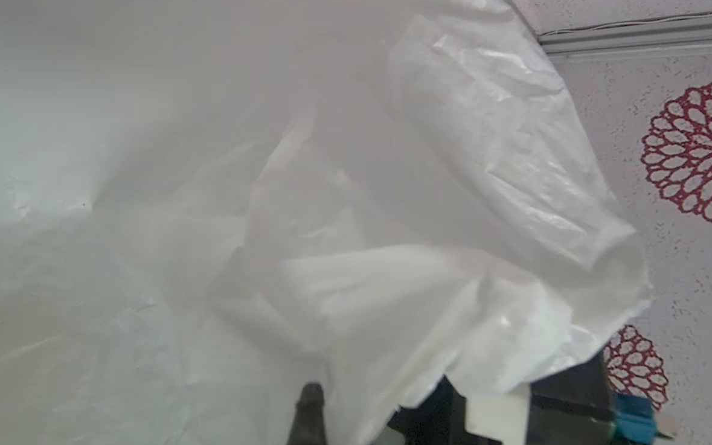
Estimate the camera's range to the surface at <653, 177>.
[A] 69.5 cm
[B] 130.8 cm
A
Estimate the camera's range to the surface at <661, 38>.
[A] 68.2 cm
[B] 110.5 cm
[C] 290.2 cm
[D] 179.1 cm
A
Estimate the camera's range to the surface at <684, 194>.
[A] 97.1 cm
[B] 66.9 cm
B
